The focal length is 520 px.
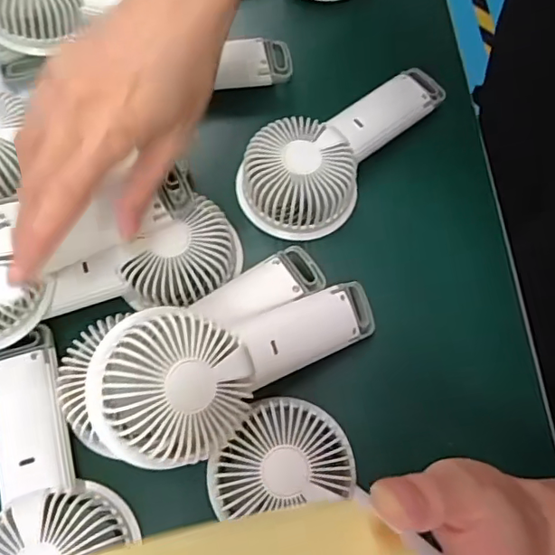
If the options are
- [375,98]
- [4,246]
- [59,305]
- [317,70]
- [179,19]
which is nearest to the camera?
[179,19]

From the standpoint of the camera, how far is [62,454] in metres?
0.306

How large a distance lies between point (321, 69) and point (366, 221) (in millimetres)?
158

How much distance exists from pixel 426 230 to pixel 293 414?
192 mm

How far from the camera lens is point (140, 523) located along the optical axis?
30.7cm

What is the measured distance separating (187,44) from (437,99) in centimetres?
22.8

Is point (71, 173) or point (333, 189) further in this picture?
point (333, 189)

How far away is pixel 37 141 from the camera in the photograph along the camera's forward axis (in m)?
0.263

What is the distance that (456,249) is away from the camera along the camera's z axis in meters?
0.414

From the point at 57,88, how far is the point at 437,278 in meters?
0.290

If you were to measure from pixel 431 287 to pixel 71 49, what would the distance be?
0.946 feet

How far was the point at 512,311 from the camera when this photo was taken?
0.380 m

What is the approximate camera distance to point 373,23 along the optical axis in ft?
1.583

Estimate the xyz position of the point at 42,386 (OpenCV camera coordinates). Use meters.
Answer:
(-0.143, 0.066, 0.318)

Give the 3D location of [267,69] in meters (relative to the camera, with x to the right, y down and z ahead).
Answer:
(-0.008, -0.166, 0.417)

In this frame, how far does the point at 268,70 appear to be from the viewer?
16.43 inches

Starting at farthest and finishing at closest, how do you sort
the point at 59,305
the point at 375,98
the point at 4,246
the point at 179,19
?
1. the point at 375,98
2. the point at 59,305
3. the point at 4,246
4. the point at 179,19

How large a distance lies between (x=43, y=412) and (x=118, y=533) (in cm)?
8.3

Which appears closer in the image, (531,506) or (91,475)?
(531,506)

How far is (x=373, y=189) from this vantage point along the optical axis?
436mm

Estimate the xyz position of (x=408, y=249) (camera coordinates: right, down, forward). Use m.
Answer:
(0.104, -0.023, 0.419)

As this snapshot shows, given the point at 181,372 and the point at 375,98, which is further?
the point at 375,98

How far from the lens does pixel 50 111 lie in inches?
10.44
